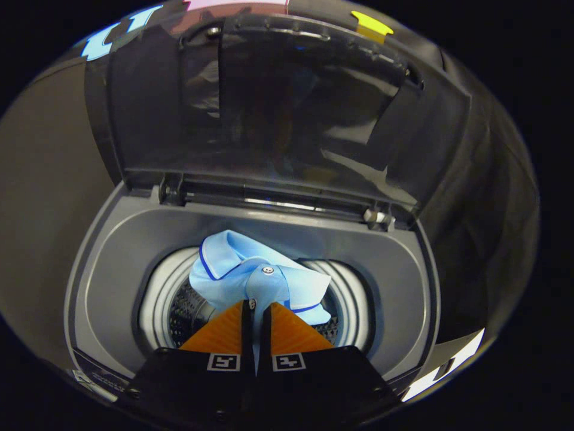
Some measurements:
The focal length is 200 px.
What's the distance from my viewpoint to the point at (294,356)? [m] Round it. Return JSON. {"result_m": 0.06}
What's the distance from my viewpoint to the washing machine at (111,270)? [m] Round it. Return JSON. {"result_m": 0.13}
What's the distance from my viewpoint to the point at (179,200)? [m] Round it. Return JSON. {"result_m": 0.18}
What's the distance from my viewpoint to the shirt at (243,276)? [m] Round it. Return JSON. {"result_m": 0.15}
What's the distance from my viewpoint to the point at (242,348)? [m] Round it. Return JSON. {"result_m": 0.07}
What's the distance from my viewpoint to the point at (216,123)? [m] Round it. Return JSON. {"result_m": 0.15}
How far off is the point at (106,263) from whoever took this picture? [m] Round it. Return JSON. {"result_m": 0.12}
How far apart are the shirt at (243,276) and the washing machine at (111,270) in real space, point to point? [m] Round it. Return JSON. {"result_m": 0.14}
